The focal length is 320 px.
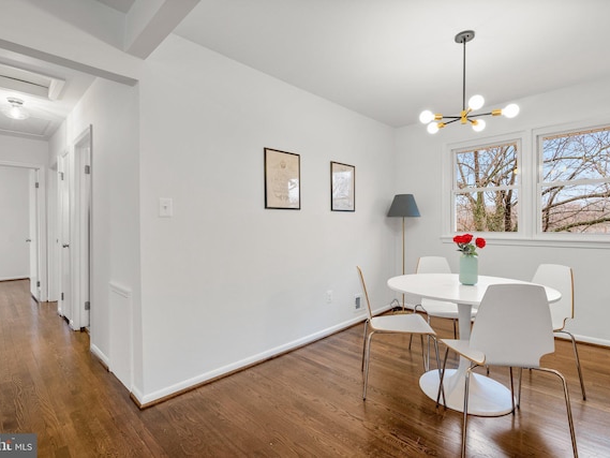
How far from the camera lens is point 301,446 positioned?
165cm

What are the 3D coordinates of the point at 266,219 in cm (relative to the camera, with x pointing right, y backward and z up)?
(-33, -274, 8)

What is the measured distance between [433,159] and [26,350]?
4.83 m

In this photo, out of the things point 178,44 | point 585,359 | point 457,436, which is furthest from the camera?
point 585,359

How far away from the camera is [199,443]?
1682mm

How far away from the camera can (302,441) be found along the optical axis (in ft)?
5.57

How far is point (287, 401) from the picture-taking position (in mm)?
2078

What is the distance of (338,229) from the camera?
3.47 metres

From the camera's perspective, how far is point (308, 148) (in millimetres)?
3129

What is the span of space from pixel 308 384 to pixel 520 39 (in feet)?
9.53

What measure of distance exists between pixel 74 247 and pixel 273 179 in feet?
7.61

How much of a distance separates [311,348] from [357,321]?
2.93 feet

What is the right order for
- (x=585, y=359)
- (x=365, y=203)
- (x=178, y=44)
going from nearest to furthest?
(x=178, y=44) → (x=585, y=359) → (x=365, y=203)

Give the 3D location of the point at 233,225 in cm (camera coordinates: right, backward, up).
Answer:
(-57, -250, 3)

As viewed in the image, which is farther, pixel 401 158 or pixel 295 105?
pixel 401 158

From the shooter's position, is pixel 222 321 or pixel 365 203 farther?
pixel 365 203

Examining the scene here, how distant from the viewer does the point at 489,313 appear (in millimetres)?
1573

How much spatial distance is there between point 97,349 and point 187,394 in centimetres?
122

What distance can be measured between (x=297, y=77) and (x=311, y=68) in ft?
0.69

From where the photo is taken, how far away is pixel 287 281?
2932 mm

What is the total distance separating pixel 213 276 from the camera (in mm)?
2380

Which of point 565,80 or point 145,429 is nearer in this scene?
point 145,429

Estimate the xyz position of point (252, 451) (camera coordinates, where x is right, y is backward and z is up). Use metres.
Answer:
(-0.27, -1.63, -1.14)
